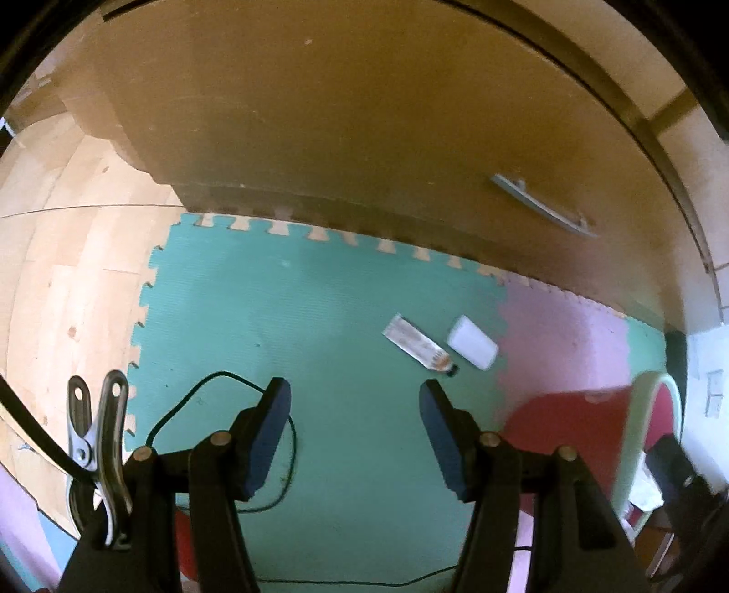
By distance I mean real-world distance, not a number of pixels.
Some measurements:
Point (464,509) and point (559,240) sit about 40.7cm from each other.
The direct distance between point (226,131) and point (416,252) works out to 31.2cm.
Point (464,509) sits 33.4cm from the camera.
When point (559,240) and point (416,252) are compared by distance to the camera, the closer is point (559,240).
